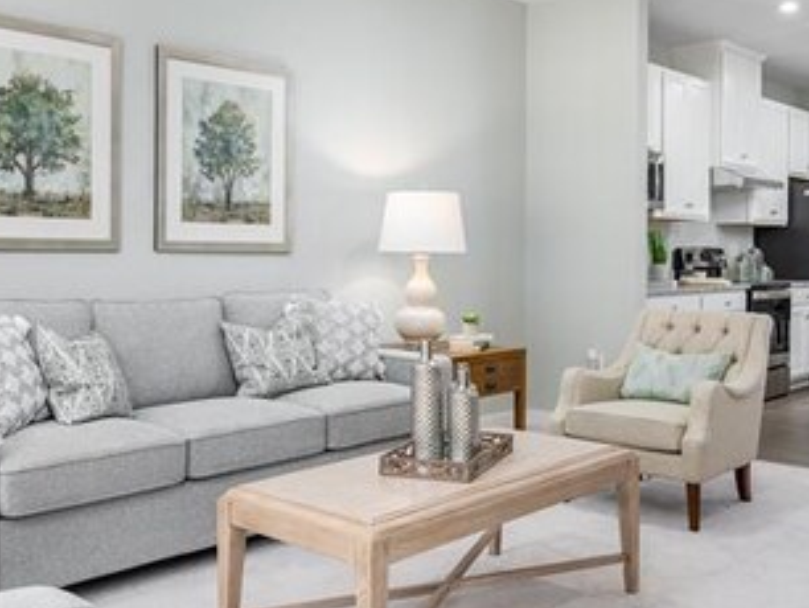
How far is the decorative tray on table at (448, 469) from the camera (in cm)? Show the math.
Endpoints: (378, 470), (511, 452)
Real size: about 37.9 cm
Apparent size = sqrt((511 - 378)^2 + (470 - 452)^2) = 134 px
Focal length: about 940 px
Distance from the camera = focal length * real size / apparent size = 940 * 37.9 / 134 = 265.9 cm
